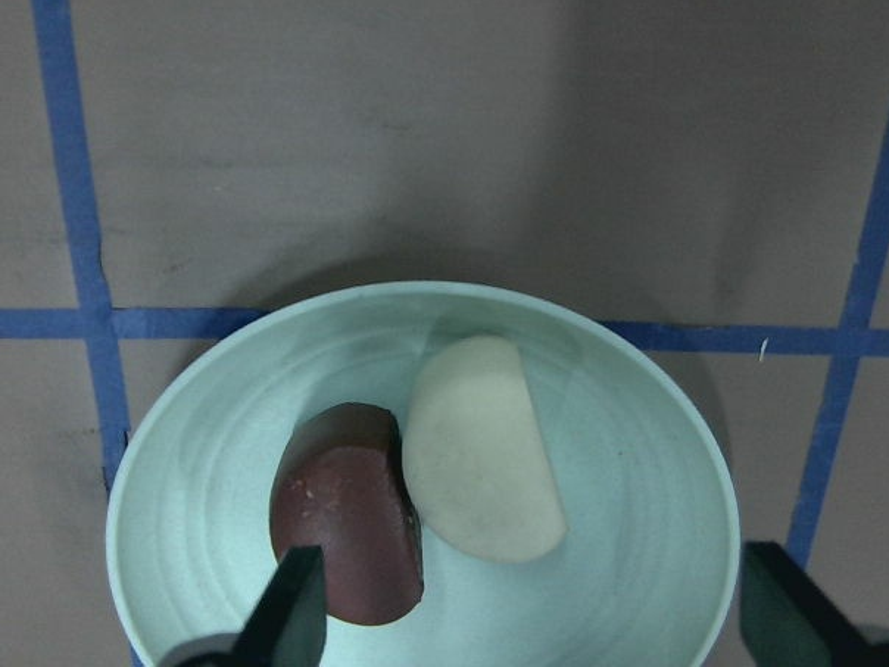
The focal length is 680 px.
Prompt: What's the left-right and up-down distance between where the gripper is pointing and the cream bun seen at (x=483, y=451)?
Response: The move is 10 millimeters left and 19 millimeters up.

Prompt: Robot, how far are your fingertips from the brown bun seen at (x=349, y=514)?
Response: I estimate 55 millimeters.

Prompt: Tool tip moves 10 millimeters along its heading. Still short of the cream bun seen at (x=483, y=451) afterwards?
Response: Yep

